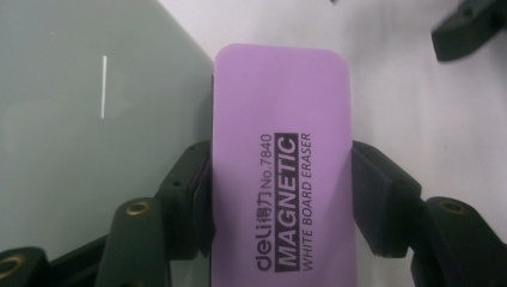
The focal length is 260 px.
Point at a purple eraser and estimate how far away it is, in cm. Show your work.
Pixel: (283, 243)
Endpoints: (213, 166), (349, 166)
Size in pixels = 349 - 213 = 136 px
Physical size: about 4.4 cm
Depth = focal length * physical size / size in pixels = 260 * 4.4 / 136 = 8.4 cm
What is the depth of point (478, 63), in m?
0.178
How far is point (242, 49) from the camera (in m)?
0.086
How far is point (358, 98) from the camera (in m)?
0.184
